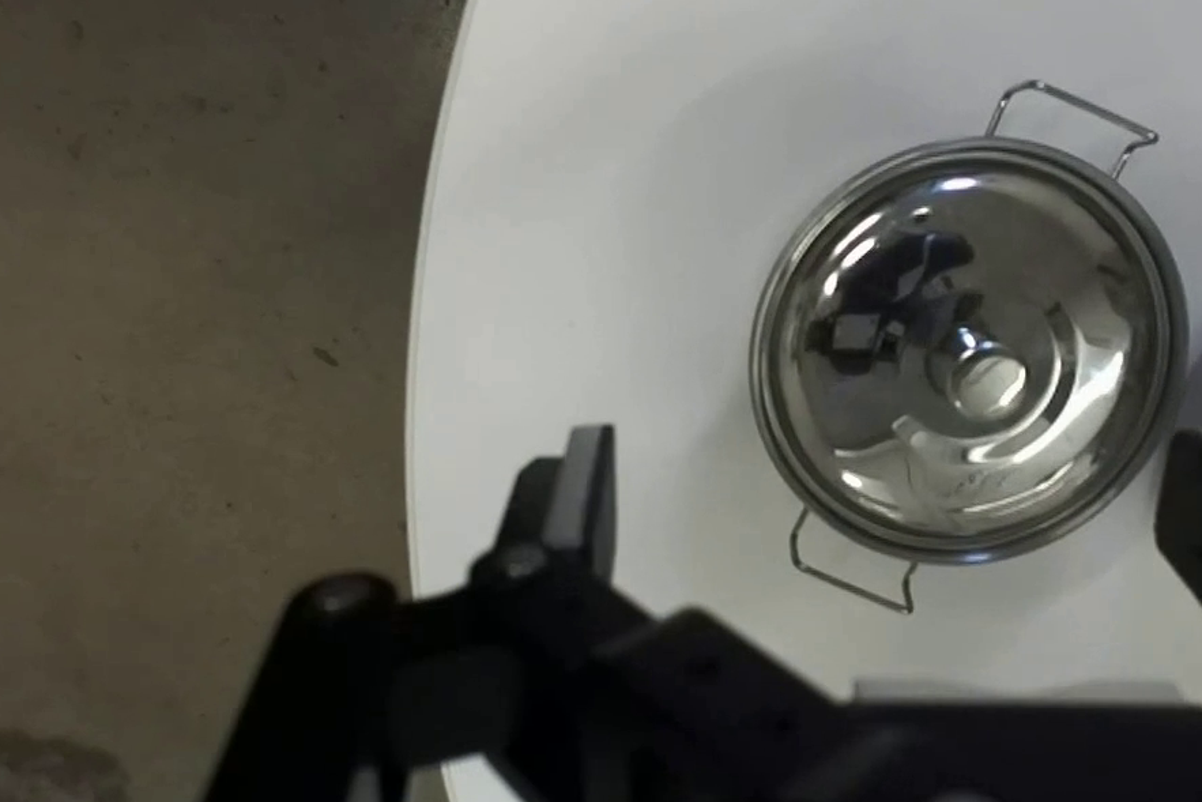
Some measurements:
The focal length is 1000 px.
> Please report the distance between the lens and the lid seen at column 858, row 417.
Maybe 229 millimeters.
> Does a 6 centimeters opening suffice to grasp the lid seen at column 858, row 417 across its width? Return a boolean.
False
